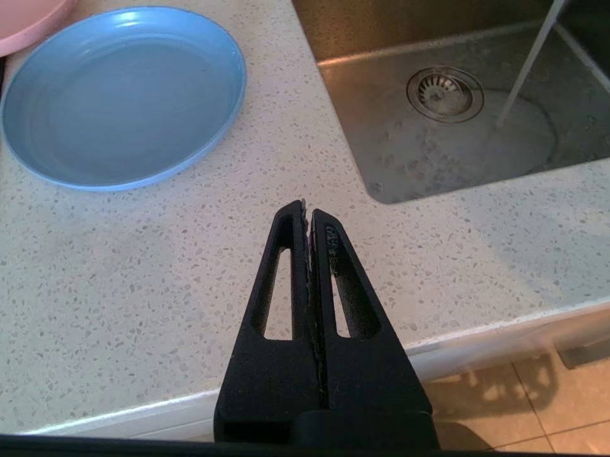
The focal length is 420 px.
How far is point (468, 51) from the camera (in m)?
0.649
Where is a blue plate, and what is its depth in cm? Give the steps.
Position in the image: (123, 94)
Edges: (0, 125), (246, 74)
Span in pixels = √((246 − 0)² + (125 − 74)²) = 251 px
True span ≈ 20.8 cm
Distance from the camera = focal length × true span ÷ span in pixels = 420 × 20.8 ÷ 251 = 34.8 cm
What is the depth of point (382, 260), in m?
0.279
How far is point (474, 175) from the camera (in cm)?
54.2
